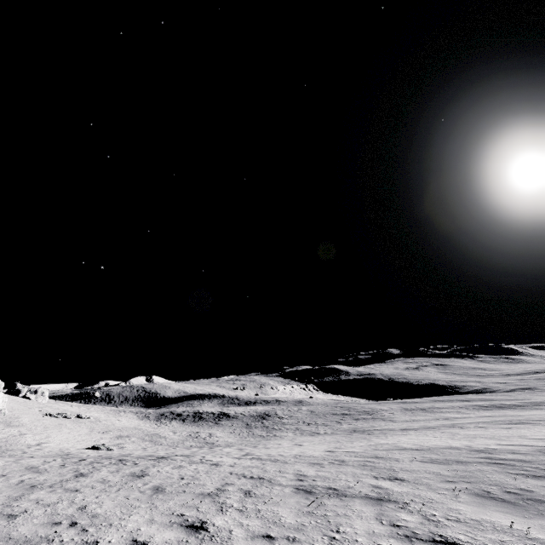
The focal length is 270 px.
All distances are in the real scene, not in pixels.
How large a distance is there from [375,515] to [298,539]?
1.84m

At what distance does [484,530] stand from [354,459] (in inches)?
294

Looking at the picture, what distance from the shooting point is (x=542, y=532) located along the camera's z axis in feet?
14.9

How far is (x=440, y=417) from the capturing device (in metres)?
39.0

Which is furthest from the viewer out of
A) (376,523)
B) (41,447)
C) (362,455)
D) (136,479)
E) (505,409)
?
(505,409)

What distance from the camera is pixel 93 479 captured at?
887 centimetres

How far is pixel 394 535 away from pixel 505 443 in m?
13.0

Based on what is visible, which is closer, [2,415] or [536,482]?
[536,482]

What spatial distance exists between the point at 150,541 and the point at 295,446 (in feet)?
61.4

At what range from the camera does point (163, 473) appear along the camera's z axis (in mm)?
9680

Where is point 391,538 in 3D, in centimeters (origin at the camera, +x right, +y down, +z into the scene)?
(190, 425, 435)

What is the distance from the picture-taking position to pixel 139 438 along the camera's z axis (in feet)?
107

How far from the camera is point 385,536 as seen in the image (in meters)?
4.43

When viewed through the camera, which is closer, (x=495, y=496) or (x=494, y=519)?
(x=494, y=519)

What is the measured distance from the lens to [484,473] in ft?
26.2

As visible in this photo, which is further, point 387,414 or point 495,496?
point 387,414

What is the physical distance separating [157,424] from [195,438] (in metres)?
18.2

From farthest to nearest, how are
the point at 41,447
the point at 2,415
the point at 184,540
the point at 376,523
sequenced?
the point at 2,415
the point at 41,447
the point at 376,523
the point at 184,540

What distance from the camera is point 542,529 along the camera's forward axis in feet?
15.3

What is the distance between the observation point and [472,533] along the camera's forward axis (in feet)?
14.8

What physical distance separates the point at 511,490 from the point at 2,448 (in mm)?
29982

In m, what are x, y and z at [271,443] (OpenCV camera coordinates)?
(-0.13, 17.24, 27.52)

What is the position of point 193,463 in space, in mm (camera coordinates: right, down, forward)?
(-3451, 8375, 11938)
